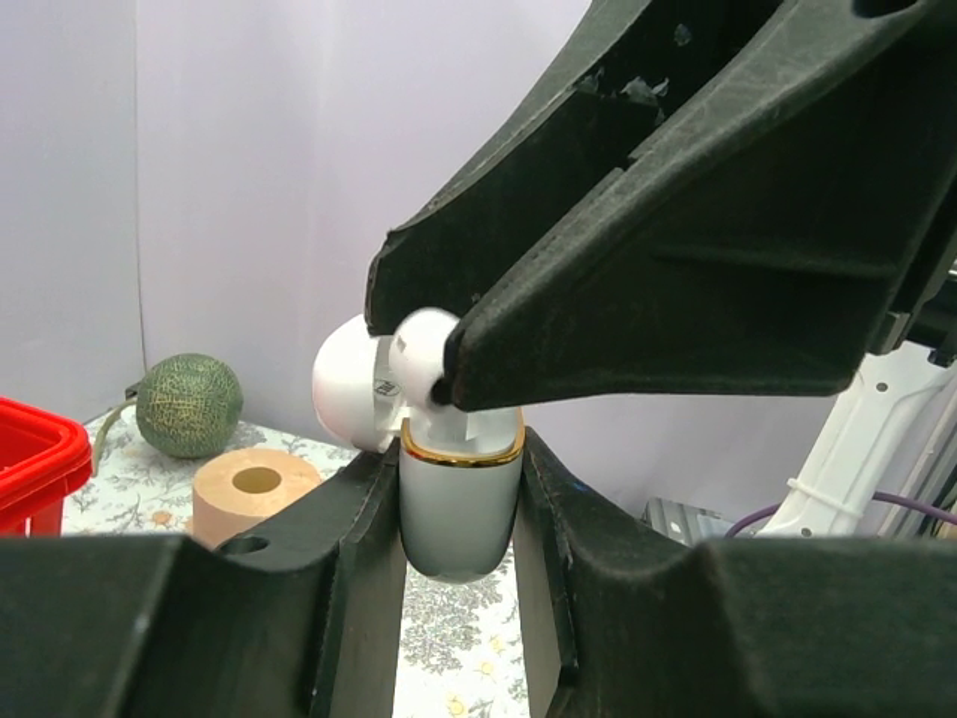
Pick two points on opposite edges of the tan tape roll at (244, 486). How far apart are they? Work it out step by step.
Physical size ~ 10.0 cm
Opposite edges: (193, 514), (297, 457)
Apparent size = sqrt((297 - 193)**2 + (514 - 457)**2) = 119 px
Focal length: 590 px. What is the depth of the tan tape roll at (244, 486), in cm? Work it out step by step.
Depth = focal length * physical size / apparent size = 590 * 10.0 / 119 = 49.6 cm
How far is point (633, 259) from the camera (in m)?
0.084
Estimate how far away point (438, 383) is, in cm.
9.1
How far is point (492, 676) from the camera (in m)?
0.491
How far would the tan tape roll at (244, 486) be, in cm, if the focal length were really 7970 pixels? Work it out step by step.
Depth = focal length * physical size / apparent size = 7970 * 10.0 / 119 = 669.7 cm
